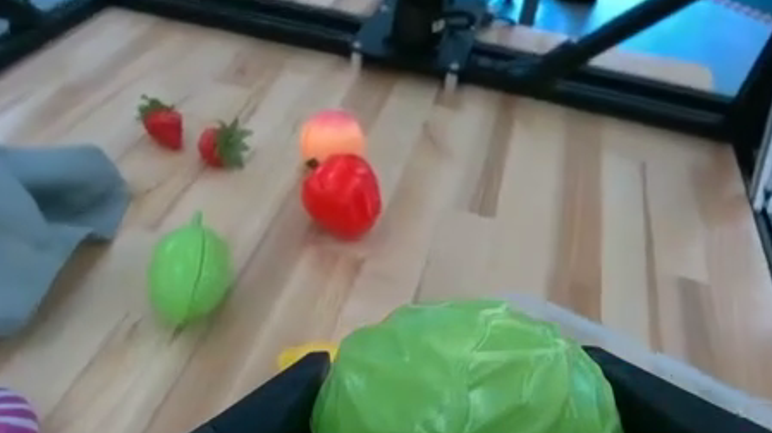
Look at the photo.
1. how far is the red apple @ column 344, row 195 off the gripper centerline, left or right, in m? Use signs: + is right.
-0.052
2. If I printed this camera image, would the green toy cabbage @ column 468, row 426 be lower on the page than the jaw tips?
Yep
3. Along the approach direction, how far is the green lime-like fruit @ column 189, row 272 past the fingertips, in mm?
218
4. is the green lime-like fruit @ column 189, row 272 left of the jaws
Yep
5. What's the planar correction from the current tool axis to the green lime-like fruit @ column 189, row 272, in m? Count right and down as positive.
[-0.138, 0.055]
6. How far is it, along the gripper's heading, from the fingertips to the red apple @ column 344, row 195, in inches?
11.7
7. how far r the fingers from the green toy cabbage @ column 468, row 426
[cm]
3.9
